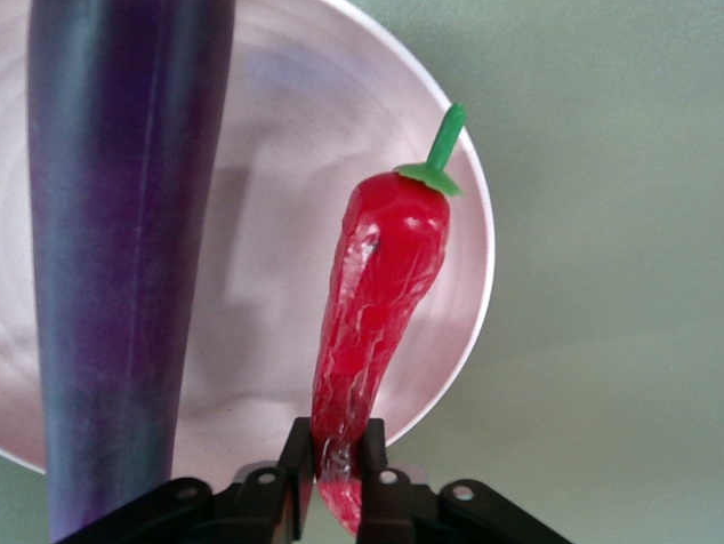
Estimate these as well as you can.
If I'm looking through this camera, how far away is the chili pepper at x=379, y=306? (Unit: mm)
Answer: About 112 millimetres
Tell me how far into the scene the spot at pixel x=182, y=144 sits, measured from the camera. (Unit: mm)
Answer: About 106 millimetres
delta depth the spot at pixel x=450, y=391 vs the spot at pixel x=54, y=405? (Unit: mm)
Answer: About 91 millimetres
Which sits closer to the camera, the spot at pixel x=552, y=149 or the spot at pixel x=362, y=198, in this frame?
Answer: The spot at pixel x=362, y=198
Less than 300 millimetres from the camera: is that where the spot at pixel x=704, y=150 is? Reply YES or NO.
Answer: YES
